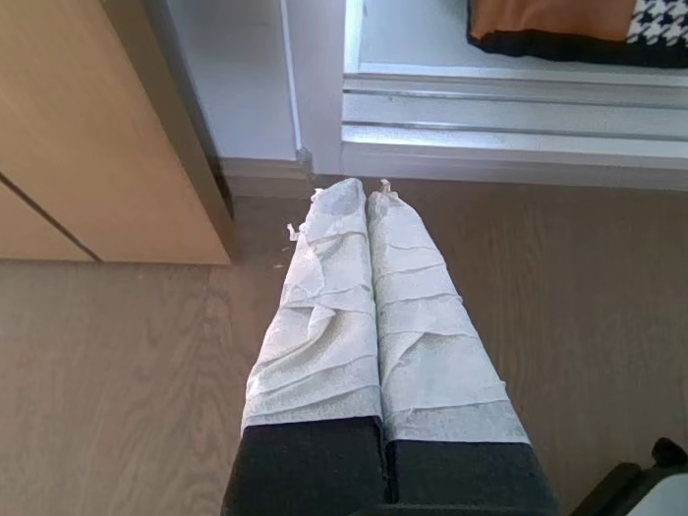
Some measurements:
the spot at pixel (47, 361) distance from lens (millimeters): 706
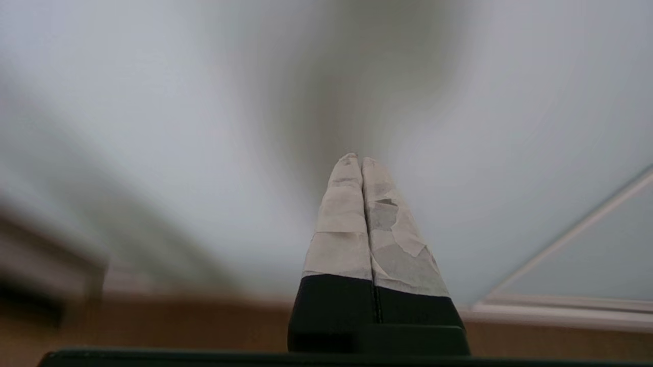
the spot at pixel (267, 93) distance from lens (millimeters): 293
